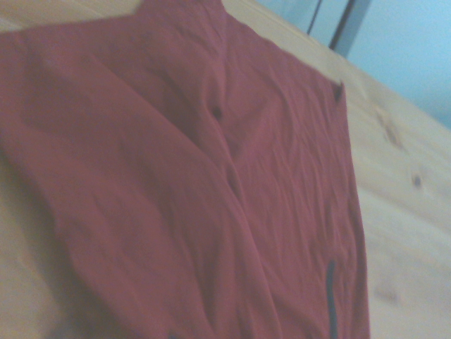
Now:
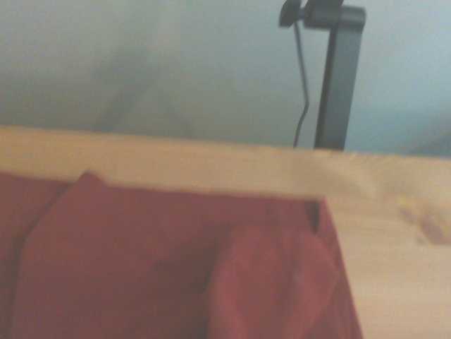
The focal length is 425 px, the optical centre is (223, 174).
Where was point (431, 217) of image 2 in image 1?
[391, 129]
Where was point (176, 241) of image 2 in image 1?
[264, 76]
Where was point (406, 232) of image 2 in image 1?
[379, 131]
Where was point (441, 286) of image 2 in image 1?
[393, 165]
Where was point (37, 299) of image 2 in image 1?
[194, 66]
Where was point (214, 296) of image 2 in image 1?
[285, 114]
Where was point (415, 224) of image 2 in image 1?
[383, 129]
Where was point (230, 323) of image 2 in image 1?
[292, 131]
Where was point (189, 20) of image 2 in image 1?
out of view
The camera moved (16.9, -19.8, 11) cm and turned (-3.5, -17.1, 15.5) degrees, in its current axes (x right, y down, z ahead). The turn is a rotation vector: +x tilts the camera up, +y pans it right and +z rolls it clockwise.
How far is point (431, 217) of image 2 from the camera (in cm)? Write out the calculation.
Match in image 1: (391, 129)
Lens distortion: small
Without the rotation = (391, 129) rotated by (3.5, 17.1, -15.5) degrees = (537, 20)
Shift in y = 20 - 217 = -197 px
Pixels from centre = 20 - 174 = -154 px
Depth = (focal length · move down - pixels from centre · move ahead) / shift = (425 · (-19.8) - (-154) · 11) / (-197) = (-8415 - (-1694)) / (-197) = -6721 / (-197) = 34.1 cm
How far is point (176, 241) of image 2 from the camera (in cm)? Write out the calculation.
Match in image 1: (264, 76)
Lens distortion: small
Without the rotation = (264, 76) rotated by (3.5, 17.1, -15.5) degrees = (365, 15)
Shift in y = 15 - 241 = -226 px
Pixels from centre = 15 - 174 = -159 px
Depth = (focal length · move down - pixels from centre · move ahead) / shift = (425 · (-19.8) - (-159) · 11) / (-226) = (-8415 - (-1749)) / (-226) = -6666 / (-226) = 29.5 cm
